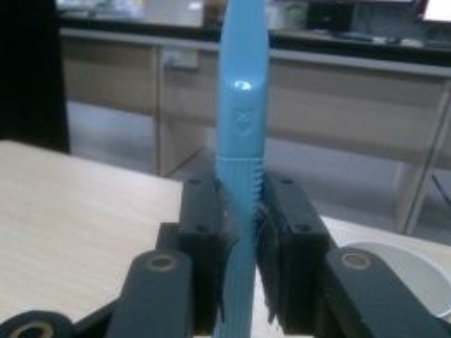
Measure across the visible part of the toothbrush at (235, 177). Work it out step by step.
True size ≈ 1.1 cm
Edges: (218, 177), (262, 178)
Size in the image = √((262 - 218)² + (178 - 177)²) = 44 px
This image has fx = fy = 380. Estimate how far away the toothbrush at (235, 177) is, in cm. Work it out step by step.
Depth = focal length × true size / size in the image = 380 × 1.1 / 44 = 9.5 cm
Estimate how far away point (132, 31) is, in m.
1.186
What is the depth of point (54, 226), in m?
0.438
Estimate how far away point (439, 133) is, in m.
1.303
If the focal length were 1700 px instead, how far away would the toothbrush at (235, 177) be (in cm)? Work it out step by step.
Depth = focal length × true size / size in the image = 1700 × 1.1 / 44 = 42.5 cm
